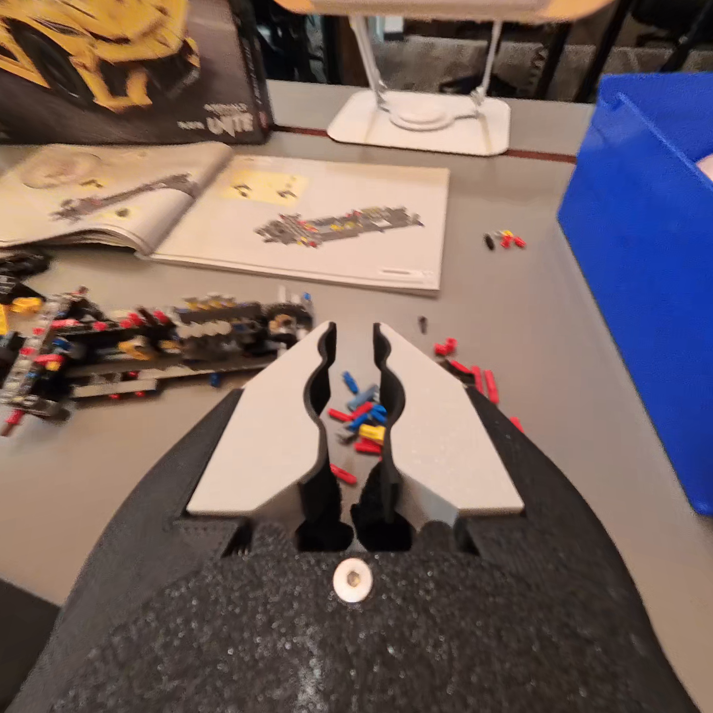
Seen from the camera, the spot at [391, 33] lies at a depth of 2.94 m.
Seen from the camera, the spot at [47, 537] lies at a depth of 0.17 m.
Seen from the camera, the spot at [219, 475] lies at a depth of 0.07 m.
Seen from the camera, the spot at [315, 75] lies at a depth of 2.03 m.
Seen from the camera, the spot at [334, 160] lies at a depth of 0.39 m.
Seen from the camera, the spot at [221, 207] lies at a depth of 0.33 m.
